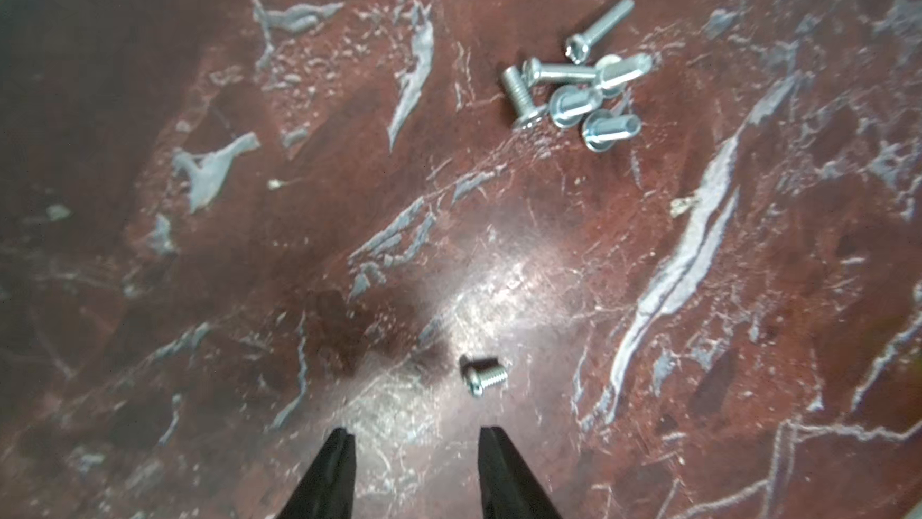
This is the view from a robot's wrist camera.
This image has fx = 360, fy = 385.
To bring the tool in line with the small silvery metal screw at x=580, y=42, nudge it right.
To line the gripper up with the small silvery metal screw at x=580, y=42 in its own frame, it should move 2 in to the right and 4 in up.
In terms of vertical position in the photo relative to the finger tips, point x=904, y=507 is further down.
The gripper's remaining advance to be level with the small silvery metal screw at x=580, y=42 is 2 in.
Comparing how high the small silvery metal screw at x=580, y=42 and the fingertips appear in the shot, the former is higher.
